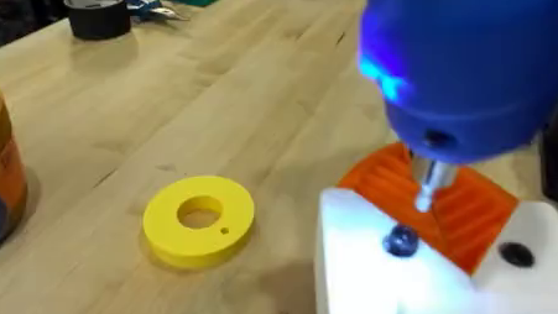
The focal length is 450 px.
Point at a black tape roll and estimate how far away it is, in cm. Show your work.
Position in the image: (95, 5)
Edges: (70, 20), (126, 6)
Apparent span = √((126 − 70)² + (20 − 6)²) = 58 px
Real span ≈ 8.1 cm
Depth = focal length × real span / apparent span = 450 × 8.1 / 58 = 62.8 cm
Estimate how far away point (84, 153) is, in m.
0.449
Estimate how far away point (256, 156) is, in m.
0.453
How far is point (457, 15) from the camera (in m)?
0.092
